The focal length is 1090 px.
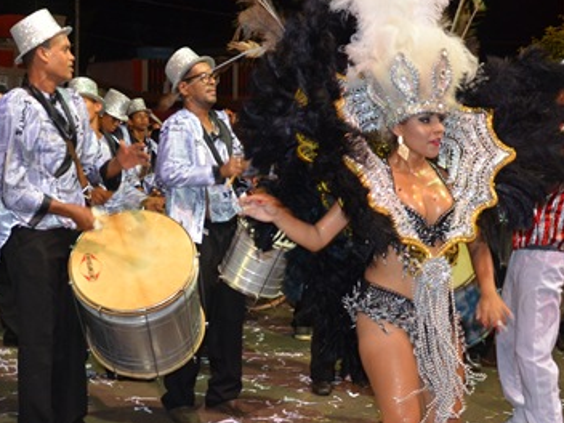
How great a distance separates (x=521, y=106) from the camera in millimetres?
4833

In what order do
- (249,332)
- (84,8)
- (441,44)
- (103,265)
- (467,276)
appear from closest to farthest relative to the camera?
1. (441,44)
2. (103,265)
3. (467,276)
4. (249,332)
5. (84,8)

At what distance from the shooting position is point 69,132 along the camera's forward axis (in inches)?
228

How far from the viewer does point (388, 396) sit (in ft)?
14.3

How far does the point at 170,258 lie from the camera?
234 inches

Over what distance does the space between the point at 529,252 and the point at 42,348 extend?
265cm

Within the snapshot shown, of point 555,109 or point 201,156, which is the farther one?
point 201,156

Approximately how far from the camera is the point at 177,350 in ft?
19.2

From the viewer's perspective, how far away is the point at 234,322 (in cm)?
718

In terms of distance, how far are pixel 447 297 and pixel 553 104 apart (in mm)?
1072

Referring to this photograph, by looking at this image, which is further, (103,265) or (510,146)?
(103,265)

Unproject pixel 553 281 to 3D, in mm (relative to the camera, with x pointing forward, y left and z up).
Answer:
(5930, -1419, -369)

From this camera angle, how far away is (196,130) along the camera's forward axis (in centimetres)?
692

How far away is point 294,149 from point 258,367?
4.34m

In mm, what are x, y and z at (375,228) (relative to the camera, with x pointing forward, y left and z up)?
(4335, -363, -66)

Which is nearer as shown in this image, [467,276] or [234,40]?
[234,40]

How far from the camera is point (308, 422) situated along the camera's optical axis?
6.83 meters

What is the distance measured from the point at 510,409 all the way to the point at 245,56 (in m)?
3.75

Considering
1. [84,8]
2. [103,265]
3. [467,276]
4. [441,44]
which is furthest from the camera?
[84,8]

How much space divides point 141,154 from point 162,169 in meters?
1.05

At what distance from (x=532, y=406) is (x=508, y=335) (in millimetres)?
702

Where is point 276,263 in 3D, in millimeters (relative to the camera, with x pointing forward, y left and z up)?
(6962, 38, -332)

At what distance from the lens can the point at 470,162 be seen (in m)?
4.66
